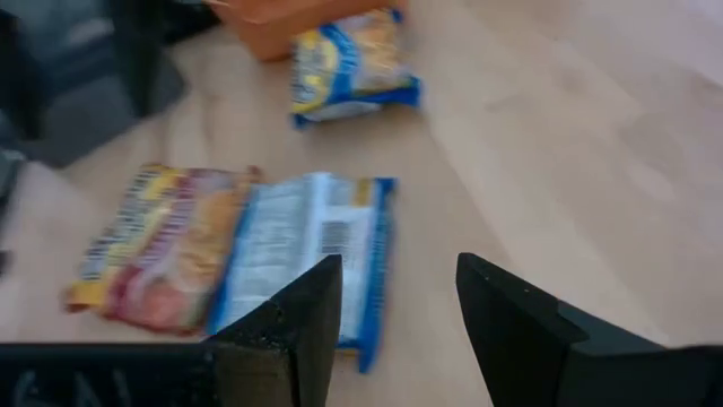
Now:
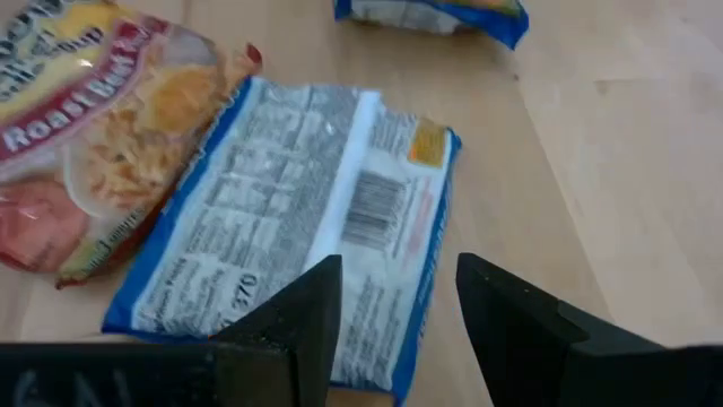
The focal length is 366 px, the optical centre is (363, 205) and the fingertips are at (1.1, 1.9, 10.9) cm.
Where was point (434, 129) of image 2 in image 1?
[366, 182]
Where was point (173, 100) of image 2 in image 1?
[216, 214]
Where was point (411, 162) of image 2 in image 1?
[354, 207]
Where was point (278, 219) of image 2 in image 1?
[284, 265]
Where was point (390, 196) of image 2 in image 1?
[344, 232]
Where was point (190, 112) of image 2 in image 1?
[226, 218]
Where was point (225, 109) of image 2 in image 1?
[243, 210]
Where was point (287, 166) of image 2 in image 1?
[283, 232]
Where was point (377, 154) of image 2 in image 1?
[332, 209]
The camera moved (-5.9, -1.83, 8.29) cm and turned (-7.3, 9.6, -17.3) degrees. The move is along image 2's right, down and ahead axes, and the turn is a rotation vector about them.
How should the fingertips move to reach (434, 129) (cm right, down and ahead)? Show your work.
Same point in image 1: (366, 182)
Lens distortion: small
Without the rotation = (366, 182) rotated by (7.3, -9.6, 17.3) degrees = (319, 127)
Parallax in x = 319 - 434 = -115 px
Pixels from centre = 319 - 363 = -44 px
Depth = (focal length * move right - pixels from centre * move ahead) / parallax = (366 * (-5.9) - (-44) * 8.29) / (-115) = (-2159.4 - (-364.76)) / (-115) = -1794.64 / (-115) = 15.6 cm
Right of the camera = (x - centre x) * depth / focal length = (434 - 363) * 15.6 / 366 = 3.0 cm
Down from the camera = (y - centre y) * depth / focal length = (129 - 205) * 15.6 / 366 = -3.2 cm
From the fingertips = (right, down, depth) - fingertips = (3.0, -3.2, 15.6) - (1.1, 1.9, 10.9) = (1.9, -5.1, 4.7) cm
Is that point where the fingertips would close? no
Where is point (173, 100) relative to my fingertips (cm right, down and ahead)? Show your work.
Same point in image 1: (216, 214)
Lens distortion: small
Without the rotation = (216, 214) rotated by (7.3, -9.6, 17.3) degrees = (149, 108)
Parallax in x = 149 - 173 = -24 px
Pixels from centre = 149 - 363 = -214 px
Depth = (focal length * move right - pixels from centre * move ahead) / parallax = (366 * (-5.9) - (-214) * 8.29) / (-24) = (-2159.4 - (-1774.06)) / (-24) = -385.34 / (-24) = 16.1 cm
Right of the camera = (x - centre x) * depth / focal length = (173 - 363) * 16.1 / 366 = -8.4 cm
Down from the camera = (y - centre y) * depth / focal length = (100 - 205) * 16.1 / 366 = -4.6 cm
From the fingertips = (right, down, depth) - fingertips = (-8.4, -4.6, 16.1) - (1.1, 1.9, 10.9) = (-9.5, -6.5, 5.2) cm
Is that point where the fingertips would close? no
